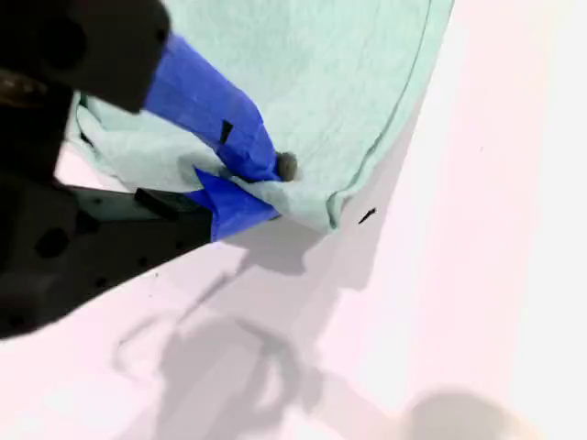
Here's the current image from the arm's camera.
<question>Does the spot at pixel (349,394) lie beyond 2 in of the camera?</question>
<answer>yes</answer>
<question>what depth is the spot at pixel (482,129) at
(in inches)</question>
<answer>4.9 in</answer>
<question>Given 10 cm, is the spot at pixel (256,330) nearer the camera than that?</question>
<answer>no</answer>
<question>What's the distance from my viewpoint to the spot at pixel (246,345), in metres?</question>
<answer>0.141 m</answer>
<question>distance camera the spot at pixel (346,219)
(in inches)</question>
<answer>5.3 in</answer>
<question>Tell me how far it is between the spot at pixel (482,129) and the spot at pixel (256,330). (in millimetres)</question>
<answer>105 mm</answer>
